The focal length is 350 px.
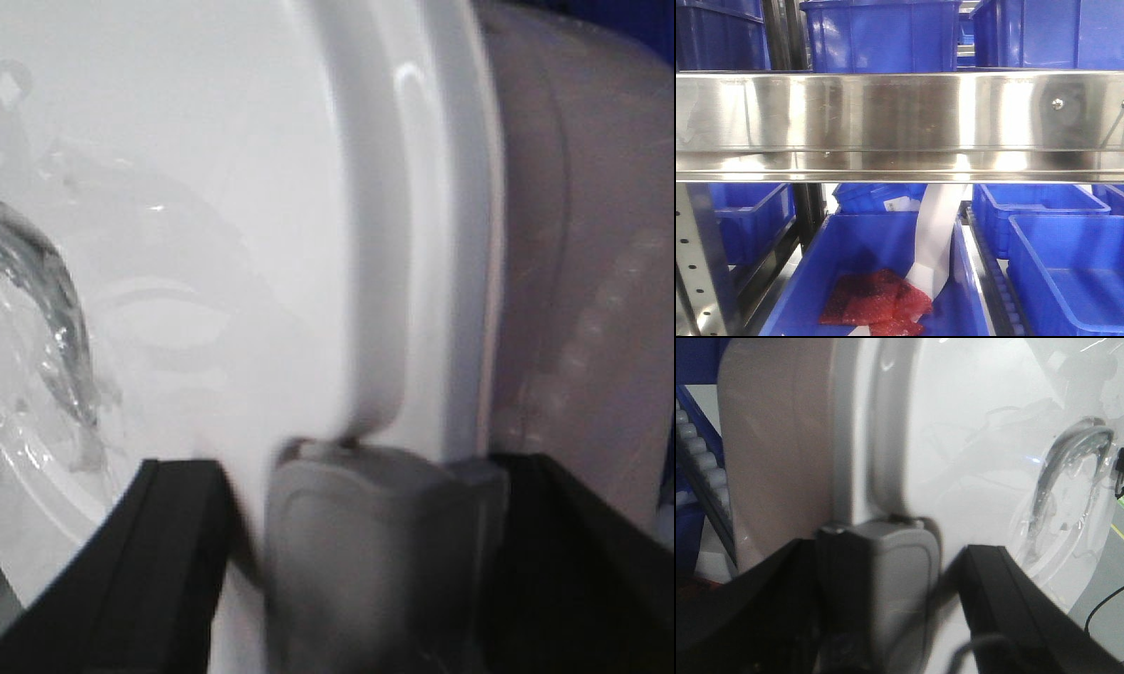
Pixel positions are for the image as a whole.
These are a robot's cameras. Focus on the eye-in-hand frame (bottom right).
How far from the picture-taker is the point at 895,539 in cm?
8.7

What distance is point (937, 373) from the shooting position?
0.088 meters

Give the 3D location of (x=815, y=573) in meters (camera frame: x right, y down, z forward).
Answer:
(-0.022, 0.018, 0.094)

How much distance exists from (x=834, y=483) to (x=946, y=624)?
6.4 centimetres

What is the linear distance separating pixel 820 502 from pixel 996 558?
54 millimetres

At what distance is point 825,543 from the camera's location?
0.092 meters

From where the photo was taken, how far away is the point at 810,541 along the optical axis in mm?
104

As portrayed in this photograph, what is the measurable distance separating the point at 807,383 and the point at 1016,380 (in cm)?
6.6

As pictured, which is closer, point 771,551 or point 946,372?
point 946,372

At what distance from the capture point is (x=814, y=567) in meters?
0.094

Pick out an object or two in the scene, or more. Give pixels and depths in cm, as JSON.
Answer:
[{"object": "white bin", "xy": [980, 443], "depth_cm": 11.2}]

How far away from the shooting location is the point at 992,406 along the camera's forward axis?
0.360ft

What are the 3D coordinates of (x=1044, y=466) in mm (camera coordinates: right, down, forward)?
(62, -17, 152)

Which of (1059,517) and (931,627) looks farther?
(1059,517)

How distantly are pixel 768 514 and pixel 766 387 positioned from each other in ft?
0.141

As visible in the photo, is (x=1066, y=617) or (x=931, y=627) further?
(x=931, y=627)

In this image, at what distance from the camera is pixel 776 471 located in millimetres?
112

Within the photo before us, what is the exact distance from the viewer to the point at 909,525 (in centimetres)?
9.7
